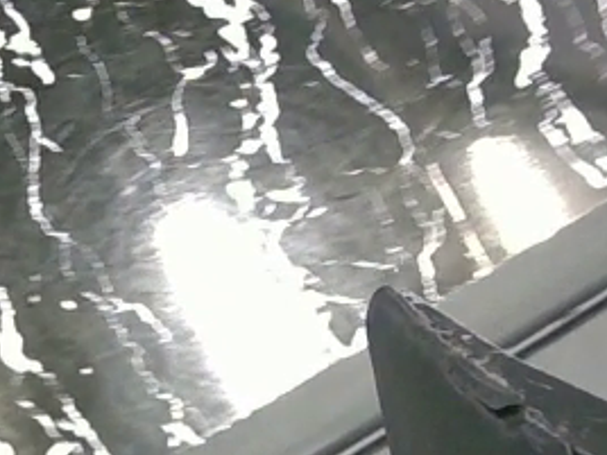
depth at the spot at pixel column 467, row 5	444 mm.
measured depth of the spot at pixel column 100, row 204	390 mm.
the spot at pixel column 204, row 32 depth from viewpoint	408 mm.
